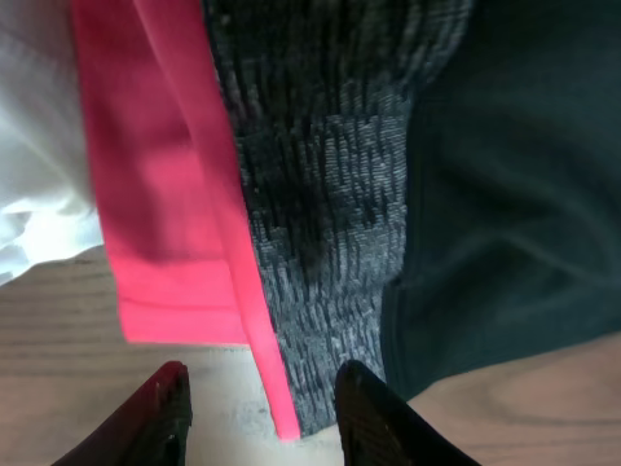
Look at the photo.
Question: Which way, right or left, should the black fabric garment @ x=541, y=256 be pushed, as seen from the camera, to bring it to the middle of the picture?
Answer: left

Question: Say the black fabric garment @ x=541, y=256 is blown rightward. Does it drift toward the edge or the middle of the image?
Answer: the edge

